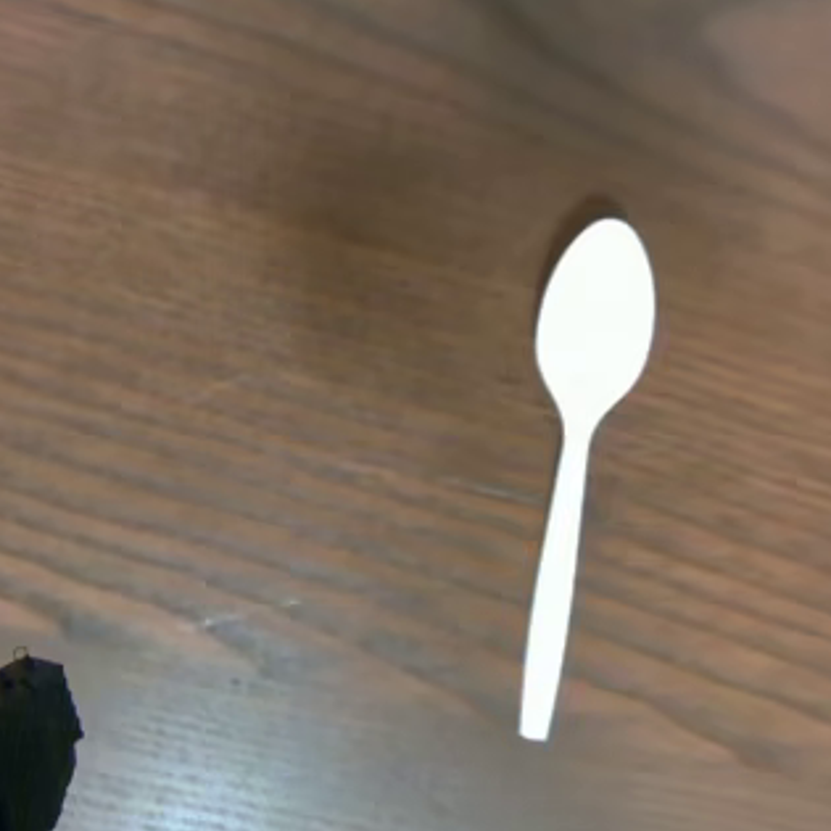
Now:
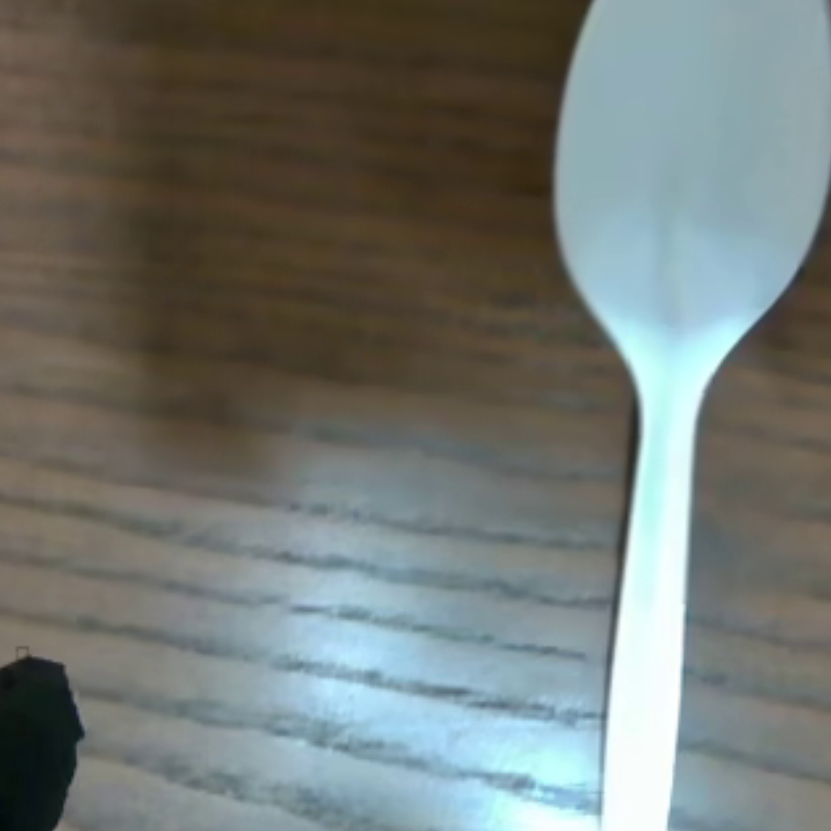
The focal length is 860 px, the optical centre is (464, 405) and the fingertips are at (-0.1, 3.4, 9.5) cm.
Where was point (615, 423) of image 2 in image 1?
[551, 442]
